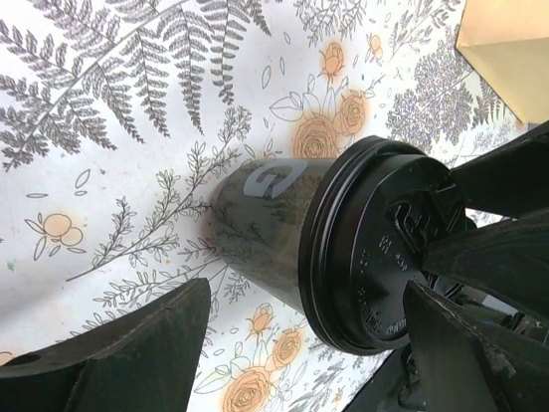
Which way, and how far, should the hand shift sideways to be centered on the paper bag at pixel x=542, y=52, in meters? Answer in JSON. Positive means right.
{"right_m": 0.190}

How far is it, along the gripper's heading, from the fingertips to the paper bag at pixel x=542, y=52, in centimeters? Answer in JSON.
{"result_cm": 24.2}

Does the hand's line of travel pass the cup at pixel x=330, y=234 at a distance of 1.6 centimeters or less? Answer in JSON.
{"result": false}

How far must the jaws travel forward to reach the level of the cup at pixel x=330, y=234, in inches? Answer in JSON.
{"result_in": 0.2}

